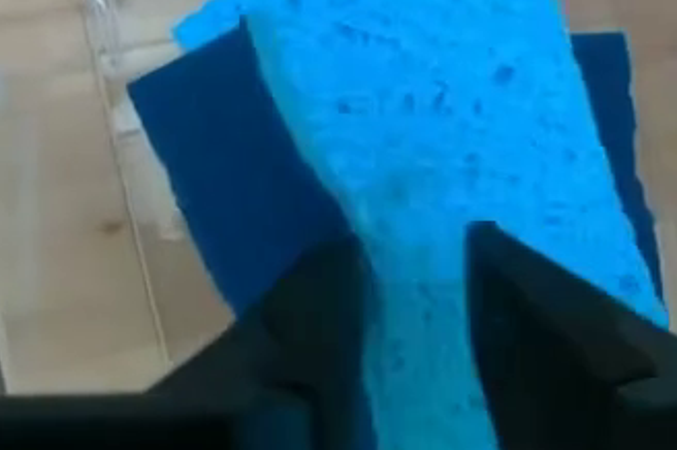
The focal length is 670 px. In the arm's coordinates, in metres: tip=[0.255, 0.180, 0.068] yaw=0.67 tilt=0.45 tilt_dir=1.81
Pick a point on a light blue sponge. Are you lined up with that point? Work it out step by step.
Light blue sponge: pixel (442, 104)
Where the gripper would land: (405, 245)
Gap right in the image ≈ 0.007 m
Gap up in the image ≈ 0.023 m
Image right, in the arm's axes = (cos(yaw), sin(yaw)) = (cos(0.67), sin(0.67)) = (0.784, 0.621)
Image up, in the arm's axes = (-sin(yaw), cos(yaw)) = (-0.621, 0.784)
Move = gap right × image right + gap up × image up = 0.007 × (0.784, 0.621) + 0.023 × (-0.621, 0.784) = (-0.009, 0.022) m
Target = tip + move = (0.255, 0.180) + (-0.009, 0.022) = (0.246, 0.202) m
Length of the move = √((-0.009)² + 0.022²) = 0.024 m
Lined up (within 0.02 m)? 0.024 ≥ 0.02, so no
